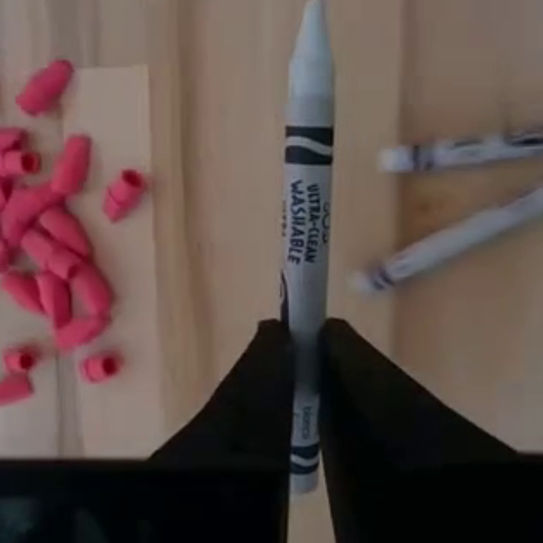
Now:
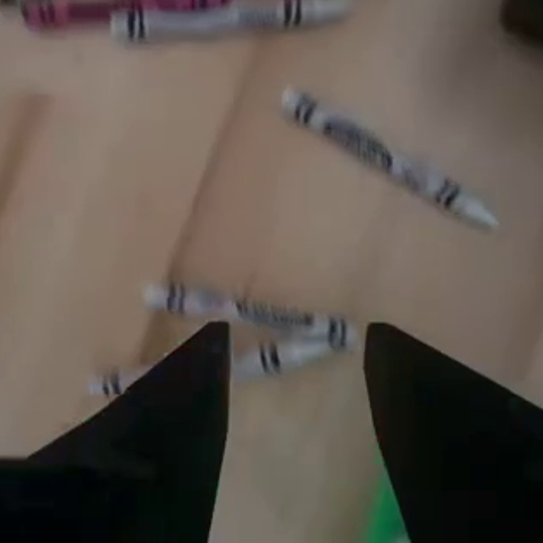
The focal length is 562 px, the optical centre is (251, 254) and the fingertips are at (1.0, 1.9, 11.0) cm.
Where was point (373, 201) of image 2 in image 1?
out of view
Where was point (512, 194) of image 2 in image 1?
out of view
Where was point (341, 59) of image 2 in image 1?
out of view
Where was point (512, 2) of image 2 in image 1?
out of view
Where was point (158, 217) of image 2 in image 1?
[367, 71]
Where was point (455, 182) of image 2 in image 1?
out of view
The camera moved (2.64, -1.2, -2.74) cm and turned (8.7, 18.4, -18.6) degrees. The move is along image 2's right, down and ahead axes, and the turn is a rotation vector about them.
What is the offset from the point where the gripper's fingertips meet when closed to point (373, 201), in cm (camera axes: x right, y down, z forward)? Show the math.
Match in image 1: out of view, so can't triangulate
Depth ≈ 21.2 cm
Right of the camera = (x - centre x) * depth / focal length = (373 - 251) * 21.2 / 562 = 4.6 cm
Down from the camera = (y - centre y) * depth / focal length = (201 - 254) * 21.2 / 562 = -2.0 cm
Offset = (right, down, depth) - fingertips = (4.6, -2.0, 21.2) - (1.0, 1.9, 11.0) = (3.6, -3.9, 10.2) cm
Between the fingers? no
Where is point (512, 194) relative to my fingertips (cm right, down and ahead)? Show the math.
Match in image 1: out of view, so can't triangulate
Depth ≈ 20.7 cm
Right of the camera = (x - centre x) * depth / focal length = (512 - 251) * 20.7 / 562 = 9.6 cm
Down from the camera = (y - centre y) * depth / focal length = (194 - 254) * 20.7 / 562 = -2.2 cm
Offset = (right, down, depth) - fingertips = (9.6, -2.2, 20.7) - (1.0, 1.9, 11.0) = (8.6, -4.1, 9.7) cm
Between the fingers? no
